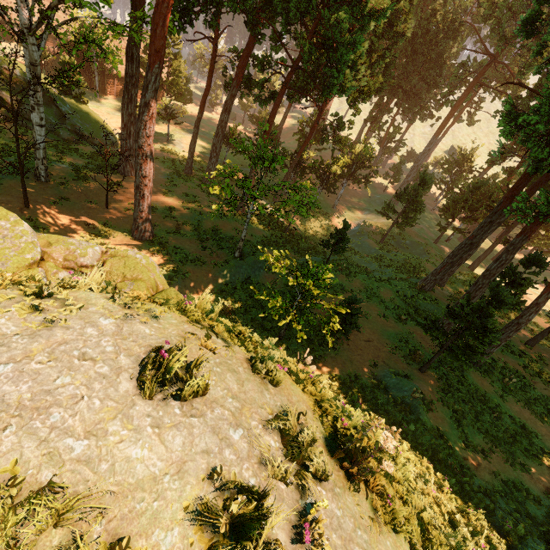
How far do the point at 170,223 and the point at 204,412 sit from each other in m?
18.9

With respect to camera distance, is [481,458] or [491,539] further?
[481,458]

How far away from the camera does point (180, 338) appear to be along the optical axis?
3.31 m

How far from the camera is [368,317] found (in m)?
17.9

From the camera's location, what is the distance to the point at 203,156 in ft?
117

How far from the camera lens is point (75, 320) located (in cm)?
285

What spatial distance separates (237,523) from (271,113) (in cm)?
2339

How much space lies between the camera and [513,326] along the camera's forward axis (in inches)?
611

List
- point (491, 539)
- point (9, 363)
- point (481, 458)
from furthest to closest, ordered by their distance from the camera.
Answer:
point (481, 458) > point (491, 539) > point (9, 363)

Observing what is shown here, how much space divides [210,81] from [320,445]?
94.3 feet

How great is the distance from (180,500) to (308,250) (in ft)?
79.2

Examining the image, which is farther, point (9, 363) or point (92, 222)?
point (92, 222)

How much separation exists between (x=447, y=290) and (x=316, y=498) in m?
25.4

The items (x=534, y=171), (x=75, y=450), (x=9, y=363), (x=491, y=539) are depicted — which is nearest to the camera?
(x=75, y=450)

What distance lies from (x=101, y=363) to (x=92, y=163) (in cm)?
2636

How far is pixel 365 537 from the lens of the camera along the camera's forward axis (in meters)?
2.83

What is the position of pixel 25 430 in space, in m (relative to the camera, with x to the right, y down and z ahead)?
(-1.78, 1.11, 1.96)

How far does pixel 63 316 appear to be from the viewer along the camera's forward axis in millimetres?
2842

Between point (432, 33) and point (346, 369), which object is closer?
point (346, 369)

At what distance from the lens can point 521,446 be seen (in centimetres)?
1324

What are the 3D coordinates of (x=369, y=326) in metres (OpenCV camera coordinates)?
(6.00, 3.28, 17.38)

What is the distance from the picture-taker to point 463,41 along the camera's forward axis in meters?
45.9

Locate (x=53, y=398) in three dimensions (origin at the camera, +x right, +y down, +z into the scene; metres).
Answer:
(-1.75, 0.98, 2.18)
